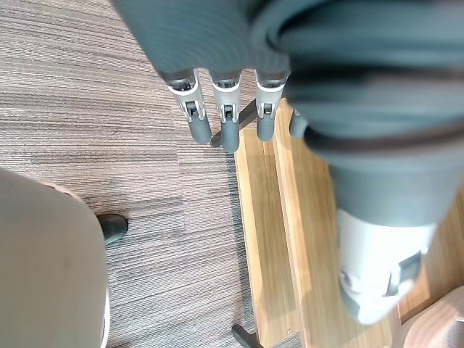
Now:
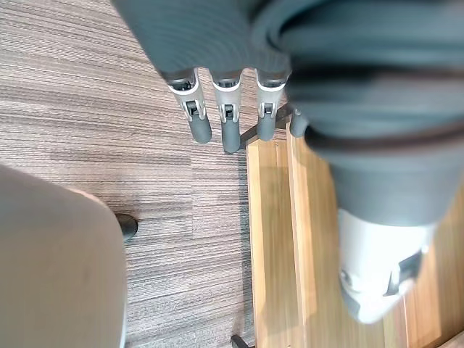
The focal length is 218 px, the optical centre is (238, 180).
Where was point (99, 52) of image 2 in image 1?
[74, 51]
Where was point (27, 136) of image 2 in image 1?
[6, 141]
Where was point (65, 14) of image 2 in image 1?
[35, 14]
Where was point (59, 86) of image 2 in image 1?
[35, 88]
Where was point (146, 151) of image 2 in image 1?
[131, 148]
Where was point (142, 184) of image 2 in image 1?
[129, 182]
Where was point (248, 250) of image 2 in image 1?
[242, 240]
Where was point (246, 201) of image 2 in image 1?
[236, 193]
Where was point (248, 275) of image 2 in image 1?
[244, 265]
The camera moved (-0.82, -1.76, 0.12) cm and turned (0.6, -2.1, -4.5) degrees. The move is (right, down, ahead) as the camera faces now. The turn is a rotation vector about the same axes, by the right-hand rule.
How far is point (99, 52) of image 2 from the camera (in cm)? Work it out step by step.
In image 1: (74, 51)
Lens distortion: small
Corrected for the turn = (74, 51) rotated by (-0.6, 2.1, 4.5) degrees = (97, 46)
Parallax in y = 46 - 52 = -6 px, too small to triangulate
Estimated depth ~ 51.2 cm
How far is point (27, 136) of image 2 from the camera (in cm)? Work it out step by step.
In image 1: (6, 141)
Lens distortion: small
Corrected for the turn = (6, 141) rotated by (-0.6, 2.1, 4.5) degrees = (26, 128)
Parallax in y = 128 - 136 = -8 px, too small to triangulate
Estimated depth ~ 44.1 cm
